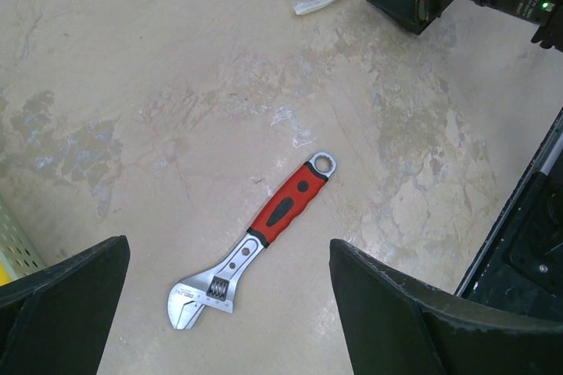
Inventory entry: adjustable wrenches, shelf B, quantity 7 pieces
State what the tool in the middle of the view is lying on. The wrench is lying on a pale, scuffed surface.
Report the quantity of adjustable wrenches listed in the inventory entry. The inventory entry lists 7 pieces.
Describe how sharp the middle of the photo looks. The middle of the photo looks reasonably sharp, with fine surface marks visible.
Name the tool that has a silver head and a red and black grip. An adjustable wrench
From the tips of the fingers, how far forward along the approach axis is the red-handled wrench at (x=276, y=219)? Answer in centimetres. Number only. 14.2
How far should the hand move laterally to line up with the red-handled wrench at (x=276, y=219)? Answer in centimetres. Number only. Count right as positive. +4.2
